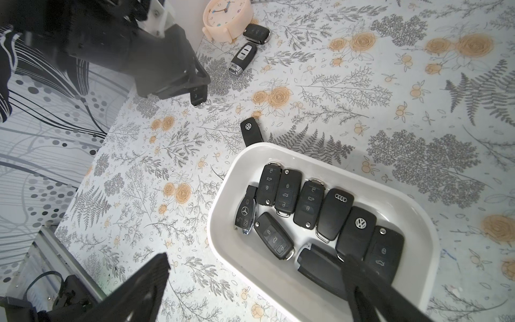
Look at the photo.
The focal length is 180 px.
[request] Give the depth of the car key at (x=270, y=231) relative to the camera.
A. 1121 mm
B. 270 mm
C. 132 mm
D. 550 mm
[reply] B
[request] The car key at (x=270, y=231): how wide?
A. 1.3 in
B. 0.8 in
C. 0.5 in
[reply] A
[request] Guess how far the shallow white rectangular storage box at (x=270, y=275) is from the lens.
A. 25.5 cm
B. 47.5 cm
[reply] A
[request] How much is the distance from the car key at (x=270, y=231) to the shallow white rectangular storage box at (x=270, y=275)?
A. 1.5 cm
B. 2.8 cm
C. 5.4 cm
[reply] C
